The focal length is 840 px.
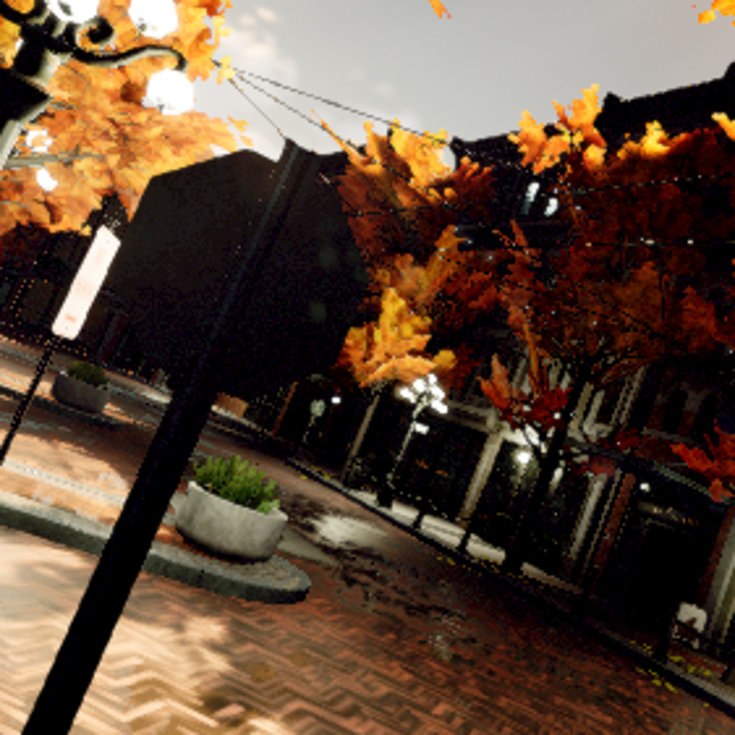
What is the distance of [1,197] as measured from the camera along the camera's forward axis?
511 inches

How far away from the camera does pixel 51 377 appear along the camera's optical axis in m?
24.8

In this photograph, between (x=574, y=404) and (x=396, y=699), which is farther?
(x=574, y=404)

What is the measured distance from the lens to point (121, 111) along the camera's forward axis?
676 centimetres

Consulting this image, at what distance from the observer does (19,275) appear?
2005 inches

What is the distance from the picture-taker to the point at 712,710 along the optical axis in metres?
10.8

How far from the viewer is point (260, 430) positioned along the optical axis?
39.3m

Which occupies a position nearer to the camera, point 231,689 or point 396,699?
point 231,689

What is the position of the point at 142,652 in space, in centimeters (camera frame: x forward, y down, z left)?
(545, 176, 133)

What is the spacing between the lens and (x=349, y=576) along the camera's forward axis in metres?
10.8

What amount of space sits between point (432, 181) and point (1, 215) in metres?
16.4

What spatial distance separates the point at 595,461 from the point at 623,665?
696cm

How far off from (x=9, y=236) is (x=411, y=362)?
102 feet

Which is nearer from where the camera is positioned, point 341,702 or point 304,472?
point 341,702

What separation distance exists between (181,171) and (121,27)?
522 centimetres

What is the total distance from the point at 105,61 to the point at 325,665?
4.45 meters

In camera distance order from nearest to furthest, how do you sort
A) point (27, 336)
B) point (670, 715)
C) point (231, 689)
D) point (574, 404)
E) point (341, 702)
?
point (231, 689)
point (341, 702)
point (670, 715)
point (574, 404)
point (27, 336)

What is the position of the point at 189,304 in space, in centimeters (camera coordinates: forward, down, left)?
(163, -12, 32)

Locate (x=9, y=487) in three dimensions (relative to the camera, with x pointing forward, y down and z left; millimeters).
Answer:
(8181, 1091, 3151)

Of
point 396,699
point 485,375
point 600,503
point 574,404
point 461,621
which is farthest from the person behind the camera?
point 485,375

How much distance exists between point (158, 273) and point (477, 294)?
2342cm

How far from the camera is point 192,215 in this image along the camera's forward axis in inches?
64.0

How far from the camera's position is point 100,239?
12.5 feet
